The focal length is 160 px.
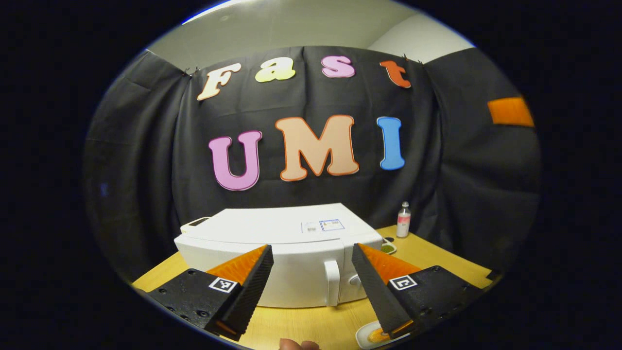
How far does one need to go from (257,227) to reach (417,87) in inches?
44.95

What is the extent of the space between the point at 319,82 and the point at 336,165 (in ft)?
1.64

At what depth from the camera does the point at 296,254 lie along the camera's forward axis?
0.666 ft

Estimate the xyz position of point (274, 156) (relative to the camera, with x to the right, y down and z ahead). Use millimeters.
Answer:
(-162, -107, 669)

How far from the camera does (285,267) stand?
0.20 metres

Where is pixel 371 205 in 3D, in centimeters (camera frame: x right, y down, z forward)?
(29.0, 15.3, 69.0)

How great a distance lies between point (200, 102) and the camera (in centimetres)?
62.8

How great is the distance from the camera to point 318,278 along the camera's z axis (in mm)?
210

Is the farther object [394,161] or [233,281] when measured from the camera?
[394,161]

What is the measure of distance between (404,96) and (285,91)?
669 mm

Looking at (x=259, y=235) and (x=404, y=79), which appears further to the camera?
(x=404, y=79)

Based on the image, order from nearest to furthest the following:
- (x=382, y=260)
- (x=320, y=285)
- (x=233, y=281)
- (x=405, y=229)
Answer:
1. (x=233, y=281)
2. (x=382, y=260)
3. (x=320, y=285)
4. (x=405, y=229)

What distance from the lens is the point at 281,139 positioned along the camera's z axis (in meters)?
0.67

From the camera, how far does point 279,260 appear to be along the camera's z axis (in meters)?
0.20

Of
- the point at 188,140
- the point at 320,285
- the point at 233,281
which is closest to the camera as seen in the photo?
the point at 233,281

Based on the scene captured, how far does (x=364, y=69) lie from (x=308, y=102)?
0.44 metres

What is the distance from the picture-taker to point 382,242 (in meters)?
0.21

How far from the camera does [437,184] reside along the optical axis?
0.67 meters

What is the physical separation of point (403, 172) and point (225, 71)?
1.23 meters

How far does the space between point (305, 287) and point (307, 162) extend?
545mm

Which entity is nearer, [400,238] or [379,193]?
[400,238]

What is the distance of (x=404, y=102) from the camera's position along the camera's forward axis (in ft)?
2.14

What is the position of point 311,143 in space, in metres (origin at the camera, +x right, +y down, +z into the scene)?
(0.004, -0.171, 0.663)
